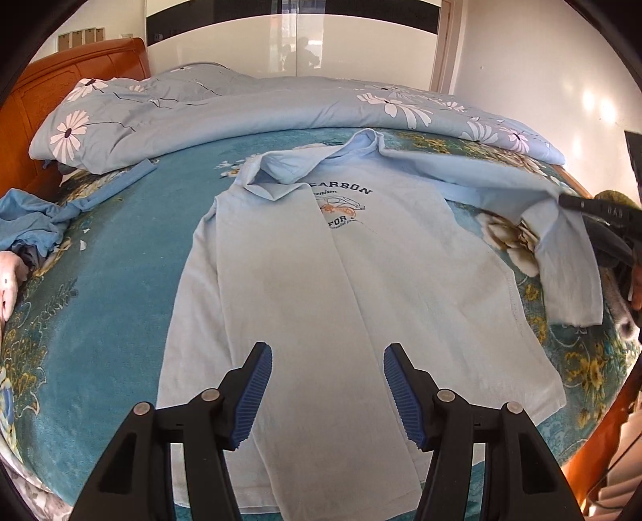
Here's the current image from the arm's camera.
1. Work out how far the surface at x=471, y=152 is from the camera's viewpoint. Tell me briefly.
Its depth is about 47.9 cm.
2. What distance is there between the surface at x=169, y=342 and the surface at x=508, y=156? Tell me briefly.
Close to 90.2 cm.
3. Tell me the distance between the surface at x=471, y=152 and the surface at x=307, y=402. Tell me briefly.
That's roughly 65.2 cm.
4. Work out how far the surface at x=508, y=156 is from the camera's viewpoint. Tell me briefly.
Looks like 52.9 cm.
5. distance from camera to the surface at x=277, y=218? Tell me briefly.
It's roughly 26.3 cm from the lens.
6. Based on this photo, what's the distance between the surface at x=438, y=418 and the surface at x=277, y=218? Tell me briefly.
It's about 24.5 cm.
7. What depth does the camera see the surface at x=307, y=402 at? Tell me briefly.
It's roughly 14.4 cm from the lens.
